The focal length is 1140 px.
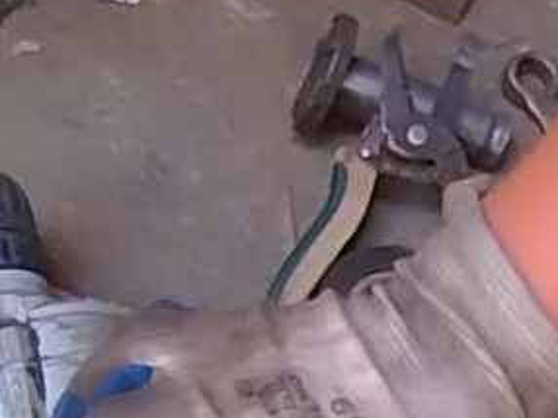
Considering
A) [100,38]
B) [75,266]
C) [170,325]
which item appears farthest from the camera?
[100,38]

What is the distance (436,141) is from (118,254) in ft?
0.47

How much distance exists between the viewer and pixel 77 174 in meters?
0.50

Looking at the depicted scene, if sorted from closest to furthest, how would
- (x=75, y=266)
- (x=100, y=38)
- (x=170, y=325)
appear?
(x=170, y=325), (x=75, y=266), (x=100, y=38)

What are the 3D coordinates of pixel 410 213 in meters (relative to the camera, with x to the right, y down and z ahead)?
(0.057, 0.002, 0.509)

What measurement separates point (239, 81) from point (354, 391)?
26.9 centimetres

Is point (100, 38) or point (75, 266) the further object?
point (100, 38)

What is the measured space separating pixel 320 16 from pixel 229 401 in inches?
12.19

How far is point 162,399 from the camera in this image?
0.30 meters

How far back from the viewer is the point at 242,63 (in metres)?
0.55

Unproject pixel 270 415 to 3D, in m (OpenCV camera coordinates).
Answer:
(-0.002, 0.054, 0.296)

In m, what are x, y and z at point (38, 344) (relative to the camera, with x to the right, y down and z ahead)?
(-0.079, 0.044, 0.368)

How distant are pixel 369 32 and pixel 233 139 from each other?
0.10 m

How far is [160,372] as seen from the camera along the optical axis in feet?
1.03

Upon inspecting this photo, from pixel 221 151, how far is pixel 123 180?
0.153 ft

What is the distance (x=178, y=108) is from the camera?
0.53 metres

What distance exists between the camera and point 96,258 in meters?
0.48

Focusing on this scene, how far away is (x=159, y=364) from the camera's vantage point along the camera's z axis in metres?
0.32

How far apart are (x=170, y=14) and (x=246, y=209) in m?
0.13

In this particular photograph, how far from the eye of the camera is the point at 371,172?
486 mm

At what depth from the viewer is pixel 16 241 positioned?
0.40m
